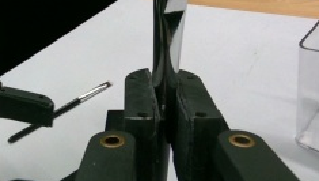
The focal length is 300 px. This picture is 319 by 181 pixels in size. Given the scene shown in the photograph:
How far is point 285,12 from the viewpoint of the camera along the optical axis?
0.471m

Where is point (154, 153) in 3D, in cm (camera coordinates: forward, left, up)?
(8.1, 0.2, -1.7)

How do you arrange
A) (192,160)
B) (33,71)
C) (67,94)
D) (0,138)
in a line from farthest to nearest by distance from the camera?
1. (33,71)
2. (67,94)
3. (0,138)
4. (192,160)

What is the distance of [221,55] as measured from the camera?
393 mm

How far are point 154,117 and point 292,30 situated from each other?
0.371 meters

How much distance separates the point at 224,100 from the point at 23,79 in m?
0.325

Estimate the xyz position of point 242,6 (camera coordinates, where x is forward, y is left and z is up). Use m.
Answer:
(0.519, -0.143, 0.147)

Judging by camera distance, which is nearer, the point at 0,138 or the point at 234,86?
the point at 234,86

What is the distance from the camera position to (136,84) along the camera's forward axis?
0.319ft

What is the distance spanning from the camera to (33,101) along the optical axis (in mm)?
204

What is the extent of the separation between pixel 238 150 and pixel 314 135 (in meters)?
0.209

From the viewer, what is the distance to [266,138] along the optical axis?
279mm

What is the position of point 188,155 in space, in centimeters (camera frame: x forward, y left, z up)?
(8.0, -0.7, -1.7)

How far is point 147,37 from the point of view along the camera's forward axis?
479 mm

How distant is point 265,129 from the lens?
0.938ft

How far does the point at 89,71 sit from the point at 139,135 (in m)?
0.378

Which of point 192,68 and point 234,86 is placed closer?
point 234,86

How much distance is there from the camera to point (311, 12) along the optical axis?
45.3 centimetres

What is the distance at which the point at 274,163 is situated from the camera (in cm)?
6.4

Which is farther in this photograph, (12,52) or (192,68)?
(12,52)

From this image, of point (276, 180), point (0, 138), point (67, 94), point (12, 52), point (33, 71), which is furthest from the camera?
point (12, 52)

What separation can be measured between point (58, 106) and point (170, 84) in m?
0.328

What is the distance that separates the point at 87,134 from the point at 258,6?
1.172 ft
